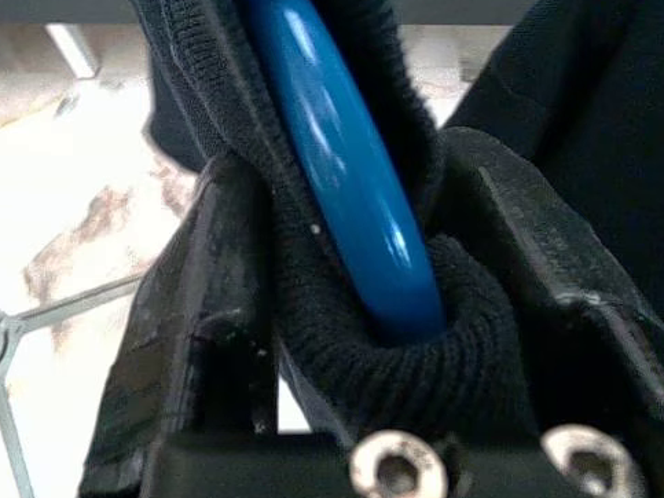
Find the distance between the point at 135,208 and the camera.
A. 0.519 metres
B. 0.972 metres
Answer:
B.
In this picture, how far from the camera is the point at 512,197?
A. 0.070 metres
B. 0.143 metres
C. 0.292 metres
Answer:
A.
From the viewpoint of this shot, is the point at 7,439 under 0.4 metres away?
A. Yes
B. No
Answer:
B.
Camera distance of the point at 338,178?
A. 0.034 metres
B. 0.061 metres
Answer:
B.
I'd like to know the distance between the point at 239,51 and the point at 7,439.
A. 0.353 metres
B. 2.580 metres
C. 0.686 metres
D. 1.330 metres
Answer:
C.
